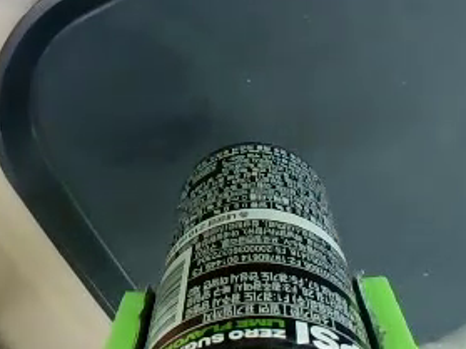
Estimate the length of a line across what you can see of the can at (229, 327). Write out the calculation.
Actual size ≈ 4.2 cm
Edge pixels: (150, 330), (363, 322)
Apparent size = √((363 − 150)² + (330 − 322)²) = 213 px
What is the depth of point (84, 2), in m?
0.215
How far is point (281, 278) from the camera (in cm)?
11.5
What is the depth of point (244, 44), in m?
0.233
